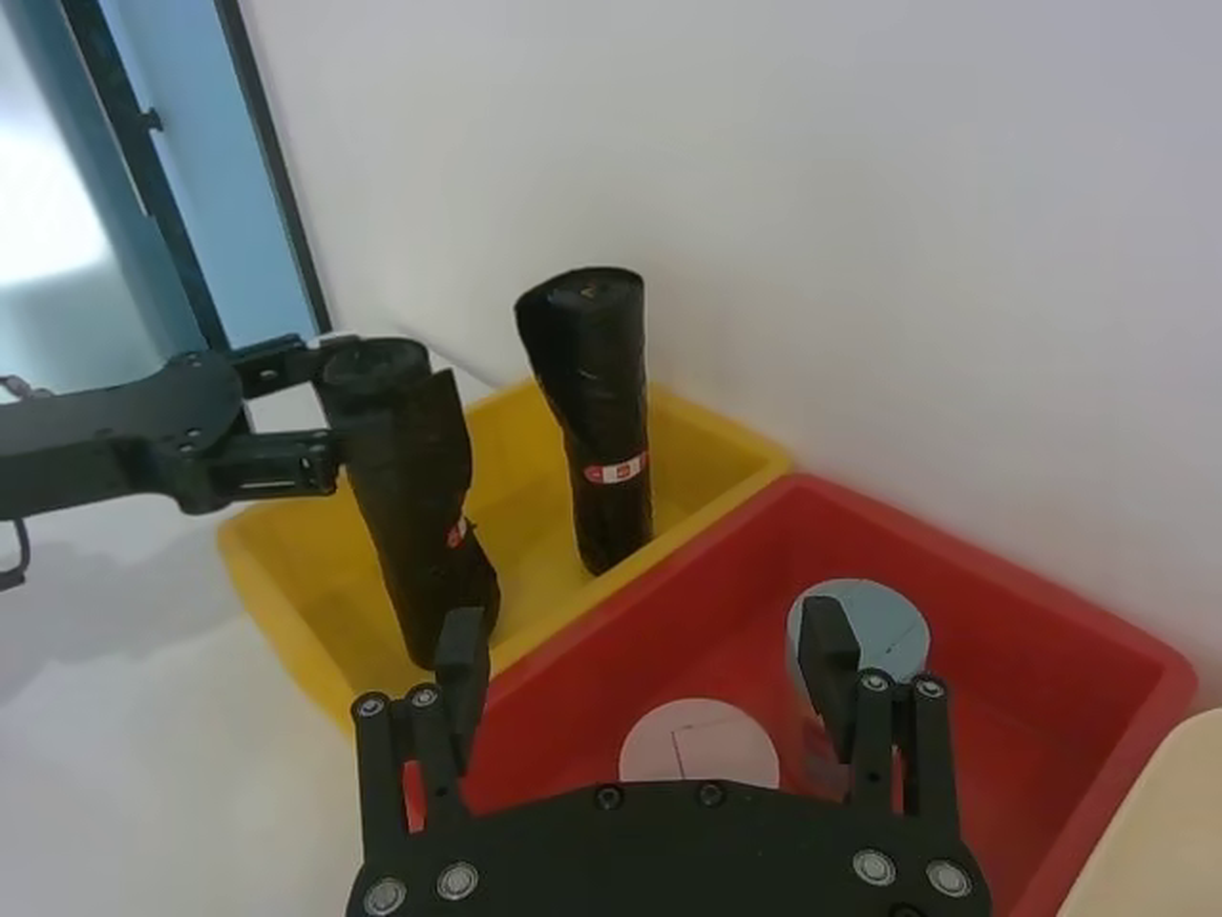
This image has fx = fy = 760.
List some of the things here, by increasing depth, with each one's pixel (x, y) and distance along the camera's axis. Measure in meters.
beige plastic bin: [1161, 853]; 0.254 m
red plastic bin: [1060, 702]; 0.296 m
yellow plastic bin: [306, 572]; 0.410 m

